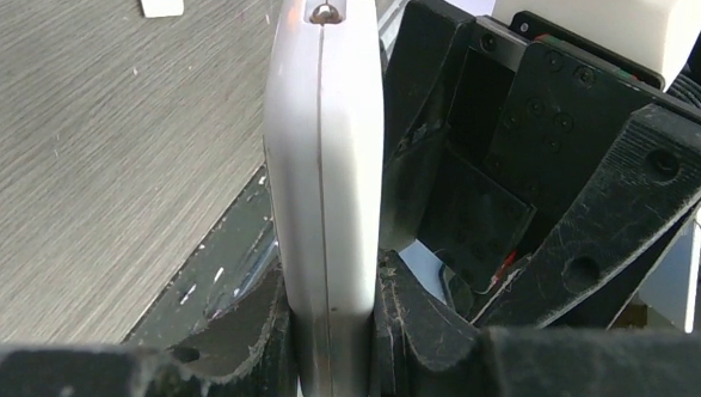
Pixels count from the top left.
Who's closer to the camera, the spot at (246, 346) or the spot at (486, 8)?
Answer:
The spot at (246, 346)
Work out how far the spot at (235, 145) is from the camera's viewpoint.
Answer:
About 42 centimeters
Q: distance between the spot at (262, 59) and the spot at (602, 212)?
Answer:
About 37 centimeters
